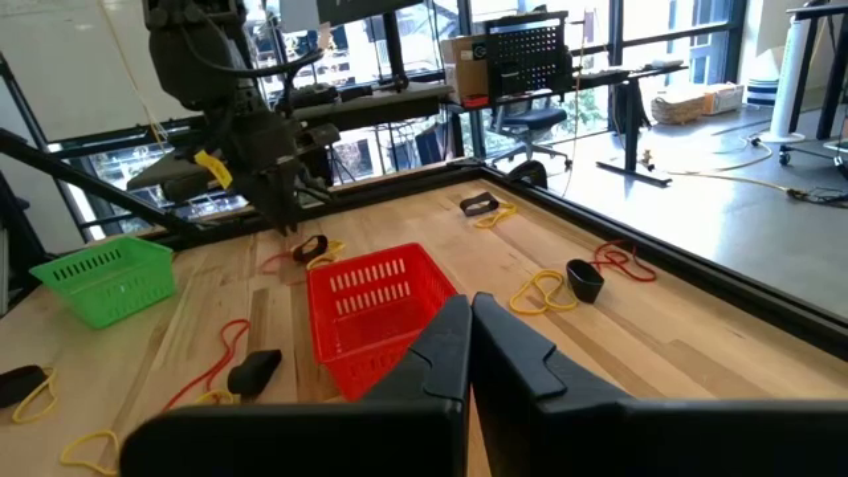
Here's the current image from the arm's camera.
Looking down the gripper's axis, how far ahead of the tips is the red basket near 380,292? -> Roughly 29.3 cm.
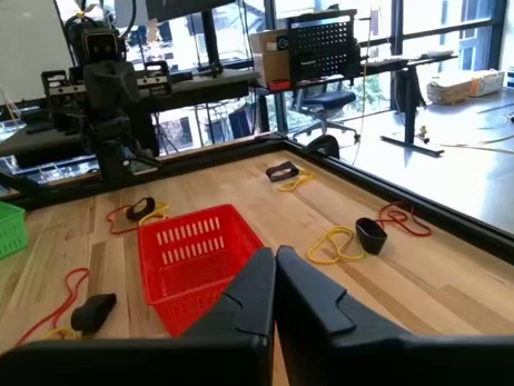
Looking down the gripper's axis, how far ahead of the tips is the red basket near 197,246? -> Roughly 29.2 cm.
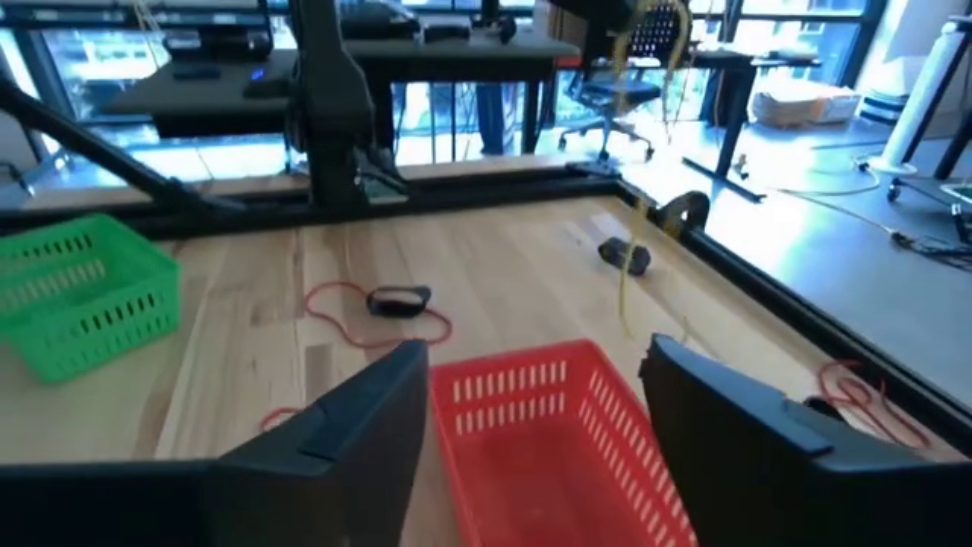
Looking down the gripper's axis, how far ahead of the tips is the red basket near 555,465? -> Roughly 14.6 cm.
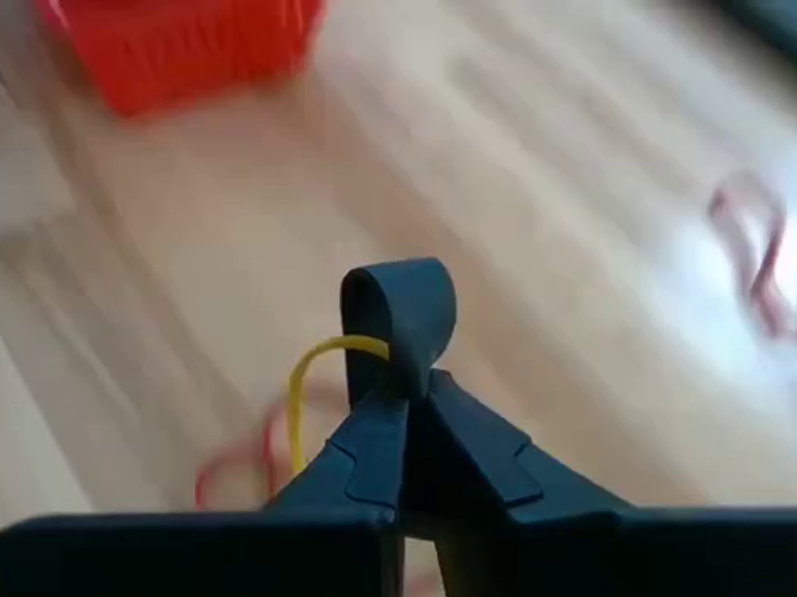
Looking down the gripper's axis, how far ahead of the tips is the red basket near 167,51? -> Roughly 12.9 cm.
